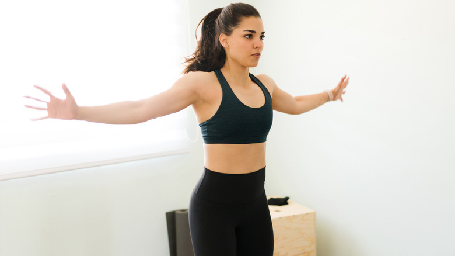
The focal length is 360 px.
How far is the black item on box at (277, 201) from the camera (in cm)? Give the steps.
Opposite edges: (267, 202), (288, 201)
Real span ≈ 15.1 cm
Apparent span = √((288 - 267)² + (202 - 201)²) = 21 px
Depth = focal length × real span / apparent span = 360 × 15.1 / 21 = 258.9 cm
